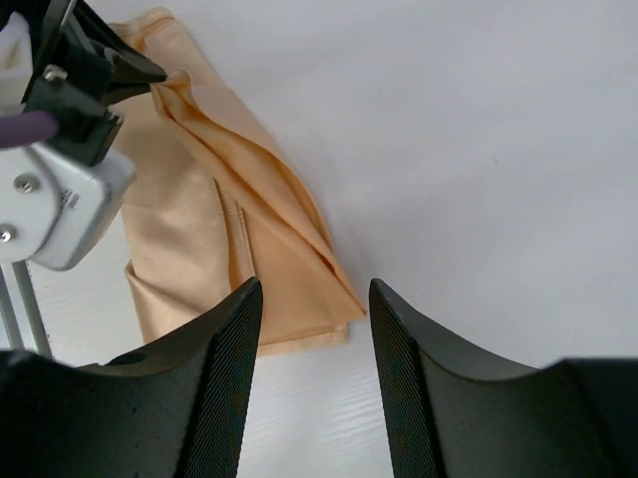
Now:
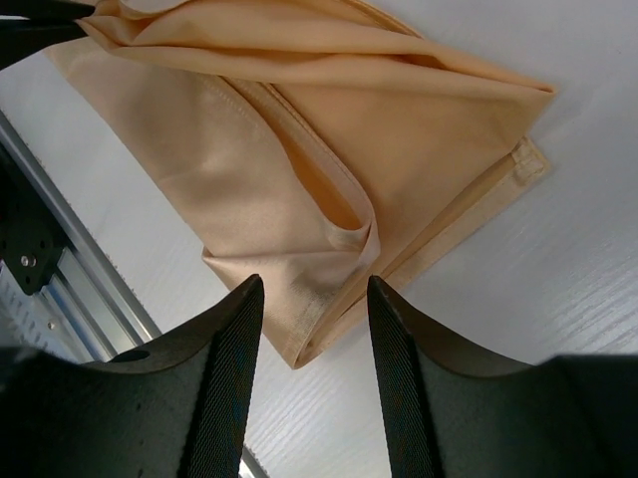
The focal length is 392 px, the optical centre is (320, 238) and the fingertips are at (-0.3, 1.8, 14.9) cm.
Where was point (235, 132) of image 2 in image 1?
[200, 211]
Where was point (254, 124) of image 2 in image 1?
[216, 217]
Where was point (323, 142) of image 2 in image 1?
[251, 258]
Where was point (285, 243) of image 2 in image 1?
[193, 298]
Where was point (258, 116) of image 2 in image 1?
[222, 214]
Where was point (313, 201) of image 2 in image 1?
[229, 285]
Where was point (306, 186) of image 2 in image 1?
[229, 275]
